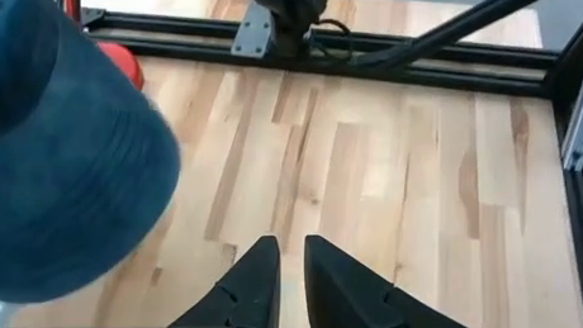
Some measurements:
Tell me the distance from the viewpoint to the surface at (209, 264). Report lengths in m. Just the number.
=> 0.472
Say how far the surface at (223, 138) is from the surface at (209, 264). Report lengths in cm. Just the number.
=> 18.0
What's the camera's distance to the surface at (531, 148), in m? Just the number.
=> 0.561
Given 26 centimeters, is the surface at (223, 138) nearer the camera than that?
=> No.
